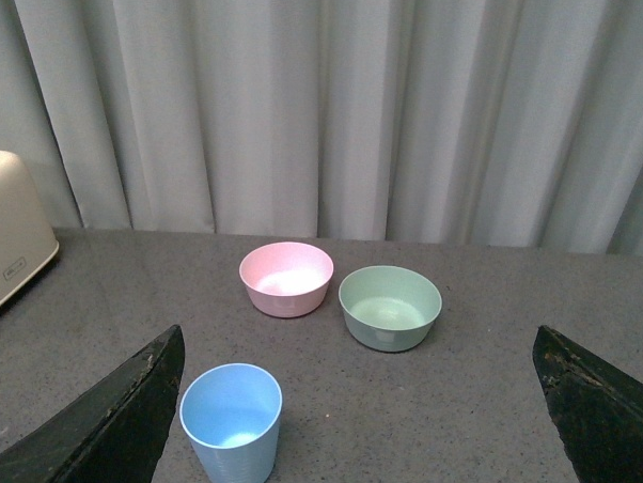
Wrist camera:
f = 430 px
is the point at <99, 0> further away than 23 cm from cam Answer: yes
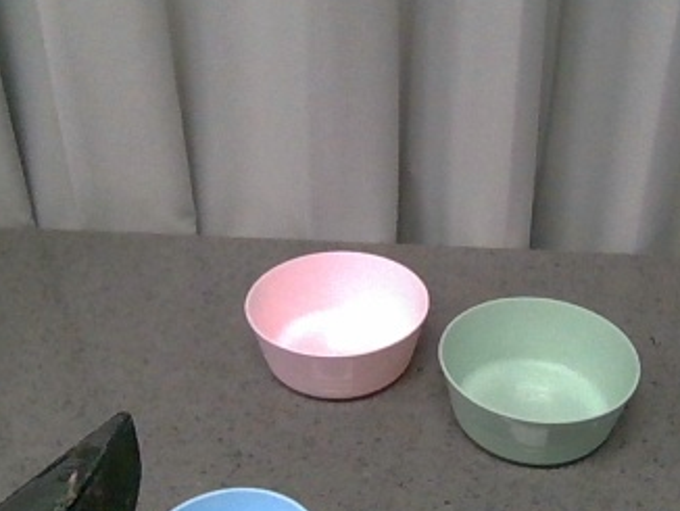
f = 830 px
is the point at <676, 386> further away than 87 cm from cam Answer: no
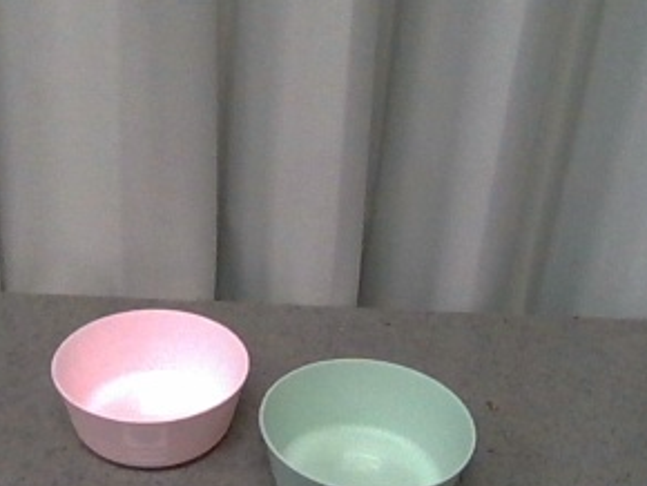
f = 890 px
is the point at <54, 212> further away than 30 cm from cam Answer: yes
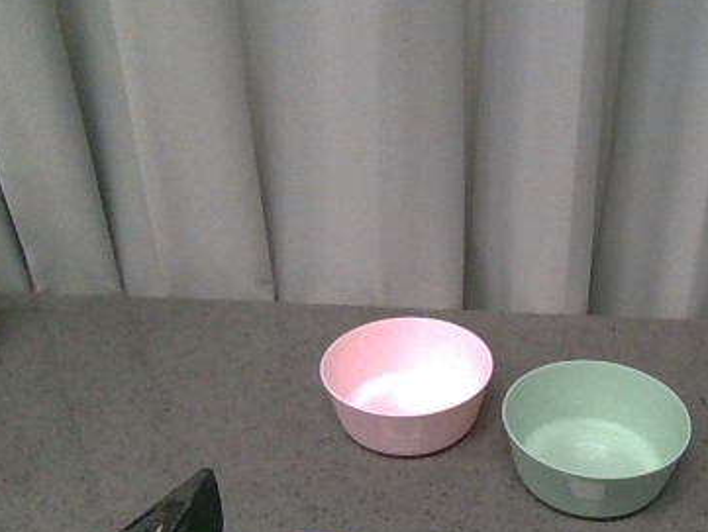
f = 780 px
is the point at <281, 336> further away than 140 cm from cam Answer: no
